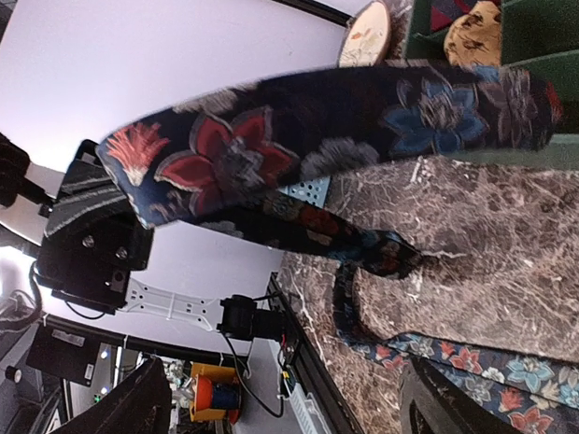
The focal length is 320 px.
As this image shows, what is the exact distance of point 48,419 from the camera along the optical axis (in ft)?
10.022

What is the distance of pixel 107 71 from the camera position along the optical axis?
2.150 ft

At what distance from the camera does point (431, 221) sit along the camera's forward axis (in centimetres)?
32.2

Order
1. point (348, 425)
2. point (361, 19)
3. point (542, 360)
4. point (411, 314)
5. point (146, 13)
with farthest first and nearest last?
point (146, 13) > point (361, 19) > point (348, 425) > point (411, 314) > point (542, 360)

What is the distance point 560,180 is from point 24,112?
102.8 cm

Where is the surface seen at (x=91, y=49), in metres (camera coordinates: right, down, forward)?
(-0.503, -0.429, 0.630)

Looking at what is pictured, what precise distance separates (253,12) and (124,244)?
2.548 feet

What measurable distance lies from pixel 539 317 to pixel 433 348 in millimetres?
114

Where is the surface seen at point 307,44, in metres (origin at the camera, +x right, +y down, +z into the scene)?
(0.050, -0.457, 0.762)

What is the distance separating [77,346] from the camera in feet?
2.732

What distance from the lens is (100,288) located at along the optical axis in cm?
17.2

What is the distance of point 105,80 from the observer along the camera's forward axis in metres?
0.659

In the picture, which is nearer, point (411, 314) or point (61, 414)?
point (411, 314)

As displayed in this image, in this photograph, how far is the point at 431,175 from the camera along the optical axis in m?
0.335

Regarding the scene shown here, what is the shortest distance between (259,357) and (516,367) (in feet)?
2.272

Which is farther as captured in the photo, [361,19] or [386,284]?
[361,19]

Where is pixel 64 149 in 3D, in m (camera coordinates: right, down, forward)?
(-0.570, -0.171, 0.662)

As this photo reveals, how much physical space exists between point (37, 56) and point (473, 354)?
3.442ft

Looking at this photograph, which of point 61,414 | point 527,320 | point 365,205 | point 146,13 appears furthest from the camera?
point 61,414

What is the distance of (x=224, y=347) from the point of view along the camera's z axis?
33.85 inches

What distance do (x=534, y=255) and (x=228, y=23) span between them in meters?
0.809

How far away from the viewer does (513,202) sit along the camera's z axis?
22.4 cm

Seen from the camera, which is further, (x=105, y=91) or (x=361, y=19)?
(x=105, y=91)
